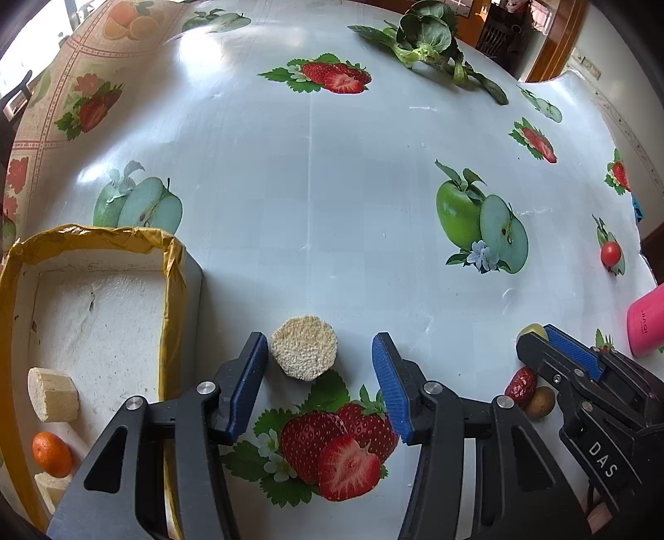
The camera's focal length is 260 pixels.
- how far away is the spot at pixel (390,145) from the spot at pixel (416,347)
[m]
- 0.131 m
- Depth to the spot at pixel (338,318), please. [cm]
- The depth is 13.0 cm.
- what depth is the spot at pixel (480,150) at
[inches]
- Around 6.7 in.
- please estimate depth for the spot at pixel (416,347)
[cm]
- I'd say 12.6 cm.
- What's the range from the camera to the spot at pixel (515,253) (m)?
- Roughly 0.146 m from the viewpoint.
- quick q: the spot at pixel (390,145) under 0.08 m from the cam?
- no
